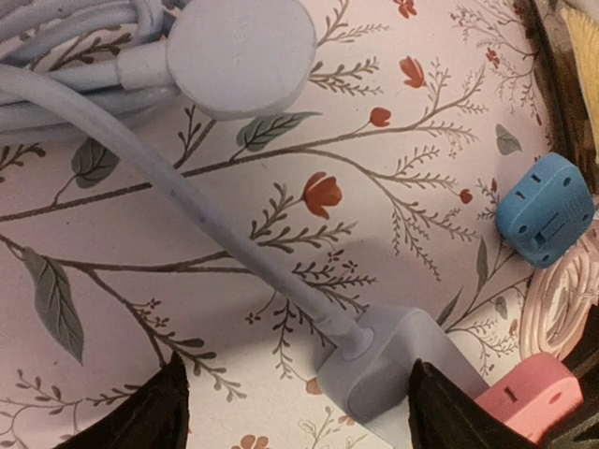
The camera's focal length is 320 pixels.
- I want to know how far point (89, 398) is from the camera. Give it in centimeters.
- 8 centimeters
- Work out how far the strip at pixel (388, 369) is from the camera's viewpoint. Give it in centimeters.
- 9 centimeters
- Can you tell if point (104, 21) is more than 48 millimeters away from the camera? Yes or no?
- yes
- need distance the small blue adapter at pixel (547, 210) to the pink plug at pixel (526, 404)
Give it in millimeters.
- 104 millimeters
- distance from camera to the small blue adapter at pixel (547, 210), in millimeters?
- 132 millimeters
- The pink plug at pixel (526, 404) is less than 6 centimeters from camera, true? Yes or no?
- no
